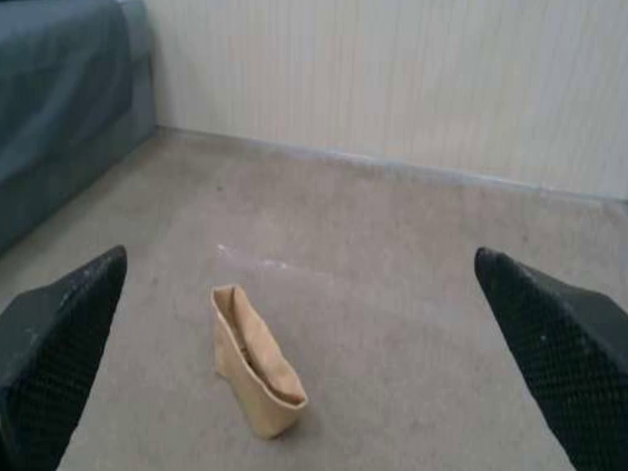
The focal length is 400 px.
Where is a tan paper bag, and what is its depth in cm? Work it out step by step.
Pixel: (248, 356)
Endpoints: (223, 375), (277, 342)
Size in the image = sqrt((277 - 223)^2 + (375 - 342)^2) = 63 px
True size ≈ 9.2 cm
Depth = focal length * true size / size in the image = 400 * 9.2 / 63 = 58.4 cm
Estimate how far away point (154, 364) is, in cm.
61.0
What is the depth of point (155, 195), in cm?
98.2
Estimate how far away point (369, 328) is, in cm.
66.1
